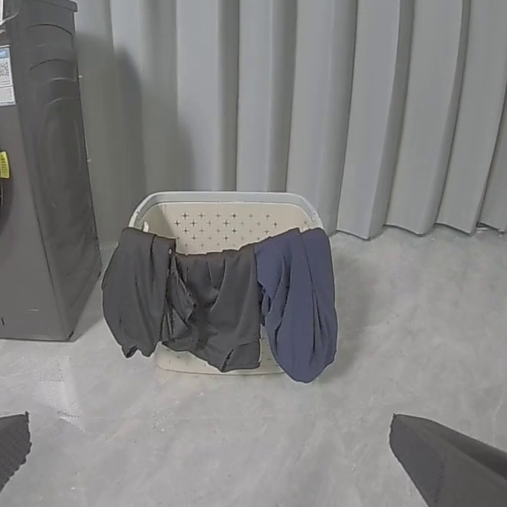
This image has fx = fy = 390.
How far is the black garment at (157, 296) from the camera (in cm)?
74.6
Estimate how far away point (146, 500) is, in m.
0.576
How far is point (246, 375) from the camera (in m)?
0.846
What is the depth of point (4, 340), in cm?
95.4
